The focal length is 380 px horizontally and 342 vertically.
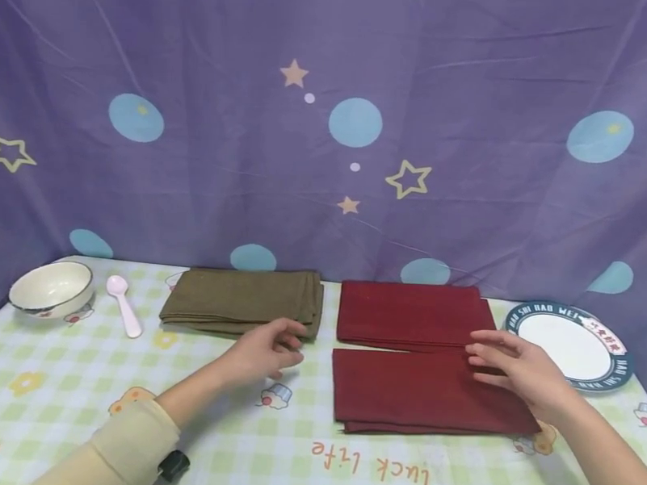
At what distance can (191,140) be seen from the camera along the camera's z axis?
1.804 ft

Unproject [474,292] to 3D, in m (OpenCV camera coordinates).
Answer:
(0.259, 0.095, 0.666)

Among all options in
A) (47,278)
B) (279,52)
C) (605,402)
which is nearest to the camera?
(279,52)

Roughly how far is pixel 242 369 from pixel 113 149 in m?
0.40

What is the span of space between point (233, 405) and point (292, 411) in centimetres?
7.9

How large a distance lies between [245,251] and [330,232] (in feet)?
0.53

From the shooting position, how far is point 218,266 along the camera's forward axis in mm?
715

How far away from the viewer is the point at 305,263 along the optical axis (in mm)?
690

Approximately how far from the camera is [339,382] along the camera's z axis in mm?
536

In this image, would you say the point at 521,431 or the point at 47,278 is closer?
the point at 521,431

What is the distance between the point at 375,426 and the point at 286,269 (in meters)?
0.33

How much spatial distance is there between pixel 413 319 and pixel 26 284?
1.991 feet

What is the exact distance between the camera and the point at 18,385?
0.51 metres

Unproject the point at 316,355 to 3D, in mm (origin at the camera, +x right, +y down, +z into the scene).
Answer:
(-11, 189, 576)

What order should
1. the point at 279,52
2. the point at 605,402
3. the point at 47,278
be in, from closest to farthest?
the point at 279,52 → the point at 605,402 → the point at 47,278

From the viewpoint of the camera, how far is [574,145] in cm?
52.3

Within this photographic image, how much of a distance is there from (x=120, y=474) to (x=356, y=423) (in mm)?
271

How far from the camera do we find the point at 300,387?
53.2 cm

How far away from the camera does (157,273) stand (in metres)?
0.70

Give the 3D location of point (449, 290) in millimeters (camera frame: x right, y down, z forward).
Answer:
(217, 92, 668)

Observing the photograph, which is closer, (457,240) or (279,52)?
(279,52)

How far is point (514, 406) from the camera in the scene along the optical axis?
518 mm

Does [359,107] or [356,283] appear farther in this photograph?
[356,283]
